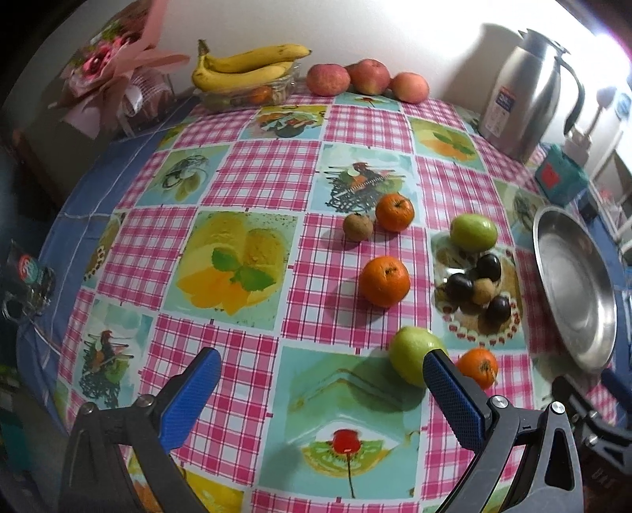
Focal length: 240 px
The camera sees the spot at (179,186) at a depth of 26.2 cm.
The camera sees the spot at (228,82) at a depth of 28.8 cm.
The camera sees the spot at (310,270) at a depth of 21.0 cm.
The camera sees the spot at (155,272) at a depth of 21.1 cm.
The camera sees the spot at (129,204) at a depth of 25.6 cm.
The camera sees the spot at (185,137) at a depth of 31.0 cm.
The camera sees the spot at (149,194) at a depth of 26.0 cm.
